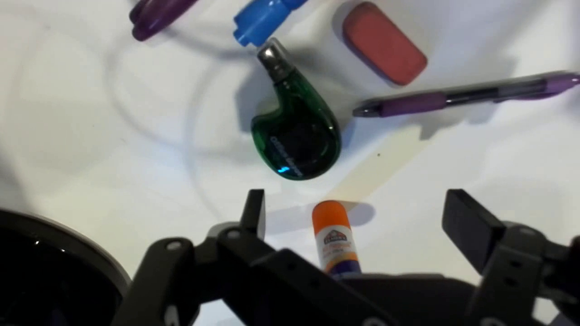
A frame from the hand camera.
Quick check: how far is pixel (91, 126) from pixel (147, 228)? Give it in millimeters. Just the number. 94
Estimate depth: pixel (419, 121). Give it in millimeters. Just the number. 215
I'd like to know the distance between pixel (379, 16) and pixel (279, 117). Give it in millimeters. Just the number. 73
does pixel (125, 223) exceed 600 mm in distance from the camera No
Find the depth of pixel (488, 245). Give it in millimeters. Just the number. 124
How far from the camera would you say pixel (279, 117) is? Give it in millimeters. Just the number. 186
Does the gap between the lens and pixel (379, 16) exceed 350 mm? No
